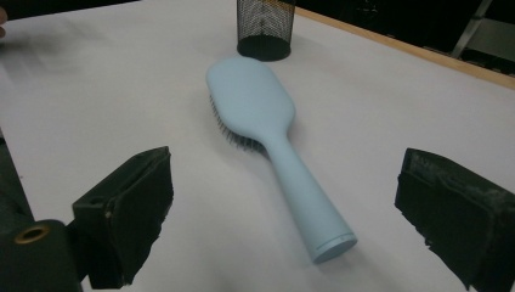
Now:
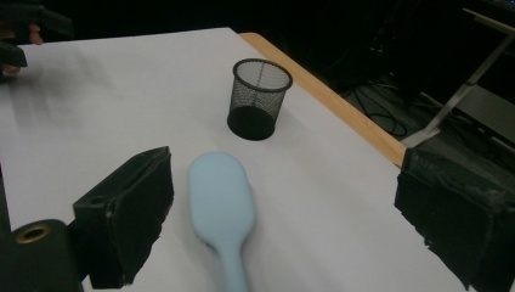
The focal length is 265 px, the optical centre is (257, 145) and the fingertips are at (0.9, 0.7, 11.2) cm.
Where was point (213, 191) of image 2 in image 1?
[239, 87]
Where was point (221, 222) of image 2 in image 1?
[257, 110]
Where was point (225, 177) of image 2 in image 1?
[250, 74]
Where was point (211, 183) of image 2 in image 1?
[236, 81]
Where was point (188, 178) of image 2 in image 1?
[208, 82]
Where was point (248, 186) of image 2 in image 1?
[278, 82]
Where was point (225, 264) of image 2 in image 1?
[272, 149]
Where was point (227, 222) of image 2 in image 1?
[264, 110]
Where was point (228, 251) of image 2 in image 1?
[274, 134]
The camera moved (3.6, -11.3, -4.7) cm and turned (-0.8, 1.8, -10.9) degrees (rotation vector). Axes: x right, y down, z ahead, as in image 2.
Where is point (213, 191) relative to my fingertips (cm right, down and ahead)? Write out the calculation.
In image 1: (239, 87)
Lens distortion: small
With the camera's turn undone = (239, 87) rotated by (0.8, -1.8, 10.9) degrees = (242, 80)
Shift in y = 80 - 191 = -111 px
Pixels from centre = 80 - 145 = -65 px
Depth = (focal length × move down - pixels from centre × move ahead) / shift = (265 × (-11.3) - (-65) × (-4.7)) / (-111) = (-2994.5 - 305.5) / (-111) = -3300 / (-111) = 29.7 cm
Right of the camera = (x - centre x) × depth / focal length = (213 - 257) × 29.7 / 265 = -4.9 cm
Down from the camera = (y - centre y) × depth / focal length = (191 - 145) × 29.7 / 265 = 5.2 cm
Offset = (right, down, depth) - fingertips = (-4.9, 5.2, 29.7) - (0.9, 0.7, 11.2) = (-5.8, 4.5, 18.5) cm
Between the fingers? no
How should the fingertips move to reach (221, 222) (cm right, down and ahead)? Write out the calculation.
In image 1: (257, 110)
Lens distortion: small
With the camera's turn undone = (257, 110) rotated by (0.8, -1.8, 10.9) degrees = (256, 106)
Shift in y = 106 - 222 = -116 px
Pixels from centre = 106 - 145 = -39 px
Depth = (focal length × move down - pixels from centre × move ahead) / shift = (265 × (-11.3) - (-39) × (-4.7)) / (-116) = (-2994.5 - 183.3) / (-116) = -3177.8 / (-116) = 27.4 cm
Right of the camera = (x - centre x) × depth / focal length = (221 - 257) × 27.4 / 265 = -3.7 cm
Down from the camera = (y - centre y) × depth / focal length = (222 - 145) × 27.4 / 265 = 8.0 cm
Offset = (right, down, depth) - fingertips = (-3.7, 8.0, 27.4) - (0.9, 0.7, 11.2) = (-4.6, 7.3, 16.2) cm
Between the fingers? no
